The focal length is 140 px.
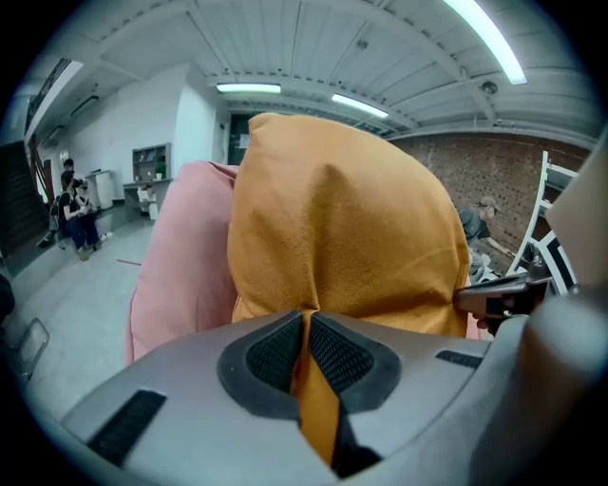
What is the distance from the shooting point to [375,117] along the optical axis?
8.890 feet

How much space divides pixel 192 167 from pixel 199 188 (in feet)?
0.17

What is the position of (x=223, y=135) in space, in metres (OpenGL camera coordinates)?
(-2.240, 2.908, -3.086)

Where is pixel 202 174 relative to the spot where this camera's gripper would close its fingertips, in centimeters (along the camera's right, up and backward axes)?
(-17.0, 15.9, -7.6)

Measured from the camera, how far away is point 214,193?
187 millimetres

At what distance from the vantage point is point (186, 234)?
14.6 cm

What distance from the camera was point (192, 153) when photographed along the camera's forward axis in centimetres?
203.3

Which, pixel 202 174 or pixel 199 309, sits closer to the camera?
pixel 199 309

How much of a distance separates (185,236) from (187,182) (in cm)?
8.8

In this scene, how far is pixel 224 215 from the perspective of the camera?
19.0 cm

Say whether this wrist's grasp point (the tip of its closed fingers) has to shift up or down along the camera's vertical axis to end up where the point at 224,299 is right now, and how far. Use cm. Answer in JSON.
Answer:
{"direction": "down", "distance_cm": 2.4}

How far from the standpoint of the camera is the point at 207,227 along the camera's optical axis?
167 mm

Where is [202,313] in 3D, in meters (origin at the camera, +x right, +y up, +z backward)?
(-0.121, -0.086, -0.137)

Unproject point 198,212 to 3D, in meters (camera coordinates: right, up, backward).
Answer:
(-0.142, 0.038, -0.162)

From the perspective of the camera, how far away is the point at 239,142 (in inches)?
140.38

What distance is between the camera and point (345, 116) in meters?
2.96

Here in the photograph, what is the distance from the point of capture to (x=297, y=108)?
9.884ft

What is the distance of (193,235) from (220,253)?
0.04 metres

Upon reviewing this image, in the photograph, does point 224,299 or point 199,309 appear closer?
point 199,309

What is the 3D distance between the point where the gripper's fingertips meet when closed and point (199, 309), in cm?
13.6

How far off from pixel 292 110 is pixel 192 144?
266.2 cm

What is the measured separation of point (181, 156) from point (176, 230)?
2.92 m

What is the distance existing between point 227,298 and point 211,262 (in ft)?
0.17
